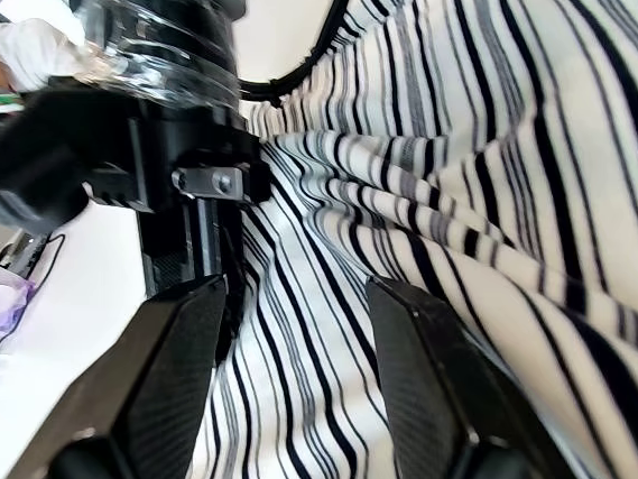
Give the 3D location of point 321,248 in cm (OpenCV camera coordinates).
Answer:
(0.1, 0.4, 14.7)

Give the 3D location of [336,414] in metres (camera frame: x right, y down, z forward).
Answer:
(0.006, 0.060, 0.111)

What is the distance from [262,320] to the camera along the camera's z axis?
15.1 centimetres

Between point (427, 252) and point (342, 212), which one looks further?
point (342, 212)

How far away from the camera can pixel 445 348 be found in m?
0.062

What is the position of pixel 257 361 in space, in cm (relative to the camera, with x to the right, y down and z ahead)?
(-2.7, 5.4, 14.4)

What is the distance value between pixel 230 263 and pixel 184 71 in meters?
0.076

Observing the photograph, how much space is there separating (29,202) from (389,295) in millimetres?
101

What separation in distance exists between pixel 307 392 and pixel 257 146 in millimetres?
106

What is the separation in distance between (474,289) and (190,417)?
75 millimetres

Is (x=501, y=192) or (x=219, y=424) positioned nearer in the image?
(x=501, y=192)

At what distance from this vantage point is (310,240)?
6.03 inches

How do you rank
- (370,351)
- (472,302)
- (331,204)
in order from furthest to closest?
(331,204) → (370,351) → (472,302)

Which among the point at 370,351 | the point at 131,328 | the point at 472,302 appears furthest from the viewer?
the point at 370,351

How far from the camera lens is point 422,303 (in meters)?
0.073

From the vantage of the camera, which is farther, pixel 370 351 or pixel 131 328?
pixel 370 351

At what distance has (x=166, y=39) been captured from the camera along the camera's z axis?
4.96 inches

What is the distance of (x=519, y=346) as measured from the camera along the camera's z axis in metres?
0.077

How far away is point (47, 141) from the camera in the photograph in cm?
10.0

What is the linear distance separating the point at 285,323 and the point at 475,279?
8.1 cm

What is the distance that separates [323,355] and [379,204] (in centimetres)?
6.0

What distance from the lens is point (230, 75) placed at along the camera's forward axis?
0.469 ft

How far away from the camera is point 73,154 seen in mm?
105
